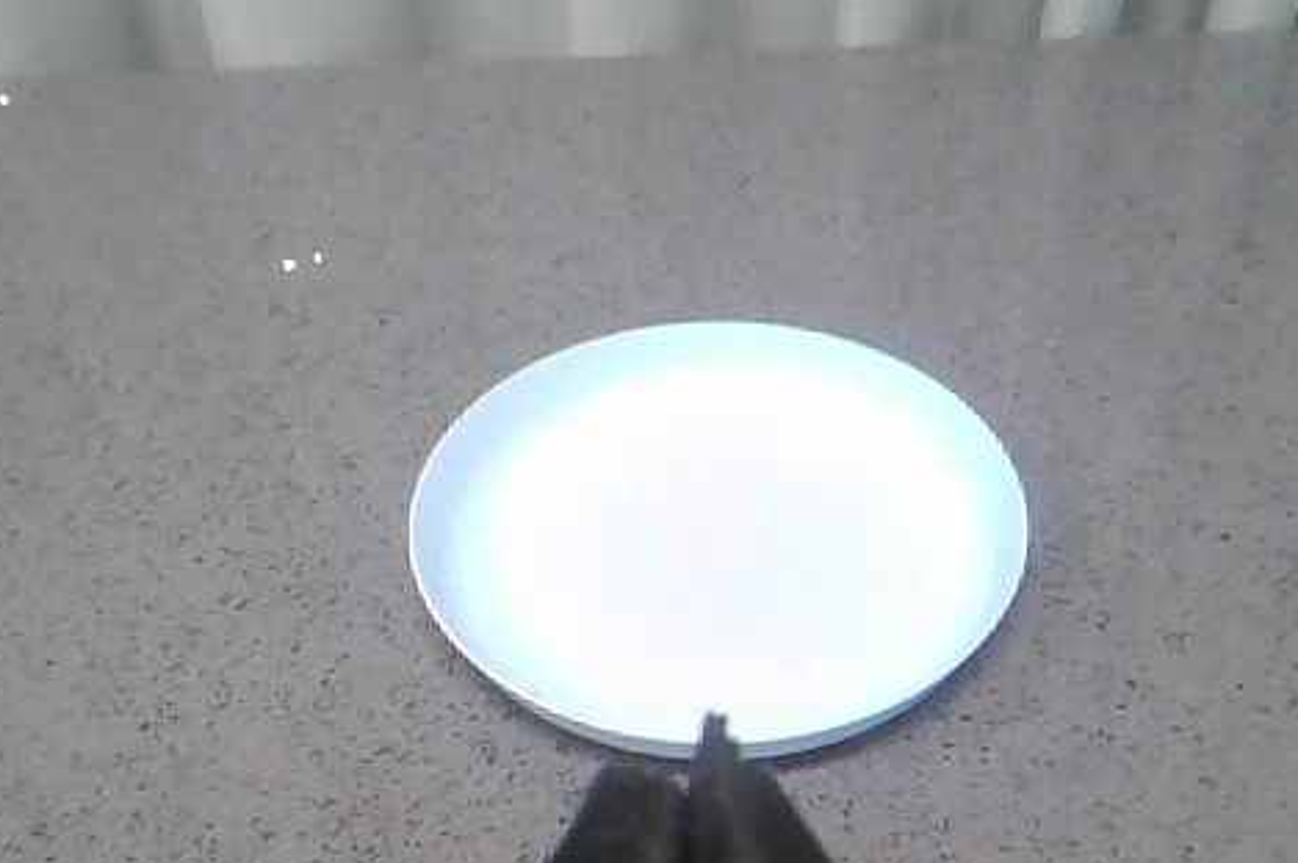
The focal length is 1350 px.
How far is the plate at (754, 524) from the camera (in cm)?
39.7
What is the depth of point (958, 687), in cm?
38.1
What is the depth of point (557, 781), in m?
0.361
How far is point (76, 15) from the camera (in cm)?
66.5
